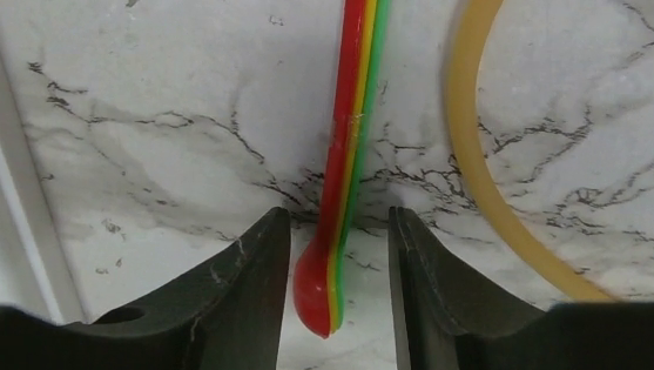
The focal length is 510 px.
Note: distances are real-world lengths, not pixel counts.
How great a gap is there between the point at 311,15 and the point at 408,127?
3.9 centimetres

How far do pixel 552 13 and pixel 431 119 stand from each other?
1.54 inches

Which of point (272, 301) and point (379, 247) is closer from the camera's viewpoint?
point (272, 301)

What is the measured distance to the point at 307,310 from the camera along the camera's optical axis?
0.163 m

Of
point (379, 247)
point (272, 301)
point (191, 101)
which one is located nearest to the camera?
point (272, 301)

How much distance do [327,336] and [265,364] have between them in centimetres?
6.8

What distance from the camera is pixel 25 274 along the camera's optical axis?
0.167 metres

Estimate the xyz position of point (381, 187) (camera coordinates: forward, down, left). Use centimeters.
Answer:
(14.7, 0.1, -1.6)

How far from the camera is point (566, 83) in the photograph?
0.405 ft

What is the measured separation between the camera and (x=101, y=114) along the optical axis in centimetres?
14.3

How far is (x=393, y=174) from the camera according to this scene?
0.144m

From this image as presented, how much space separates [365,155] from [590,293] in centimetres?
8.8

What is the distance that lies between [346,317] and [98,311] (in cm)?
8.8

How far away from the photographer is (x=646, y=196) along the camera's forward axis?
0.139 meters

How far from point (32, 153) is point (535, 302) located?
16.2 cm

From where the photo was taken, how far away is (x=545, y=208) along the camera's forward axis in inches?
5.71

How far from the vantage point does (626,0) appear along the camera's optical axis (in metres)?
0.111

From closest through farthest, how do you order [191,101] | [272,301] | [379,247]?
[272,301] → [191,101] → [379,247]

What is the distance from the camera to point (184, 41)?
129mm

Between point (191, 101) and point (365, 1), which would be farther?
point (191, 101)

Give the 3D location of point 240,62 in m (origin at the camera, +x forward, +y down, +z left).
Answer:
(0.130, -0.031, 0.022)

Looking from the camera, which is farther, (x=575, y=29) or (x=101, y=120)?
(x=101, y=120)

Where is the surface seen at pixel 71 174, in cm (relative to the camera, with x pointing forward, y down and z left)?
(15.5, -0.3, 7.5)
